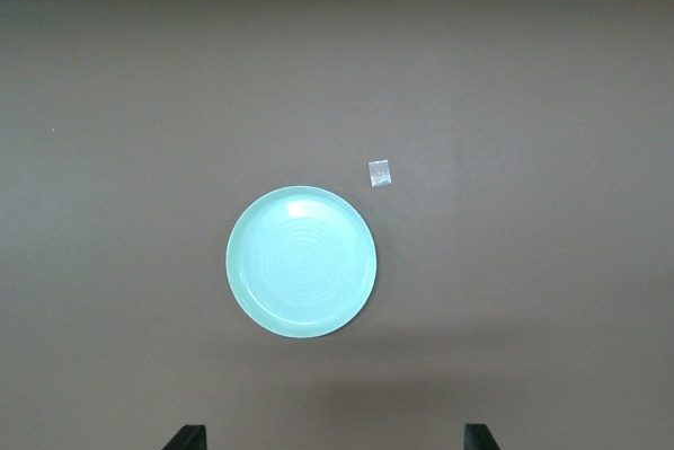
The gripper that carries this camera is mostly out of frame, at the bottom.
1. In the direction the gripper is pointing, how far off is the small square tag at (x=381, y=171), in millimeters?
Approx. 382 millimeters.
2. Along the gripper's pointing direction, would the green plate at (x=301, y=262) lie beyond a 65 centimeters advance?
No
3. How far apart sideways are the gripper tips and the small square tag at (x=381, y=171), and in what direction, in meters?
About 0.031 meters to the right.
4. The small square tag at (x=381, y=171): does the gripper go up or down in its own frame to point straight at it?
In the tool frame, pointing straight at the small square tag at (x=381, y=171) requires the gripper to move up.
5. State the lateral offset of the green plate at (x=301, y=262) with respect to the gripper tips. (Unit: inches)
Roughly 2.7 inches to the left for the green plate at (x=301, y=262).
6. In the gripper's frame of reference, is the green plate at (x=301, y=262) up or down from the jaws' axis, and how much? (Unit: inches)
The up/down move of the end effector in its own frame that lines it up with the green plate at (x=301, y=262) is 1.5 inches up.
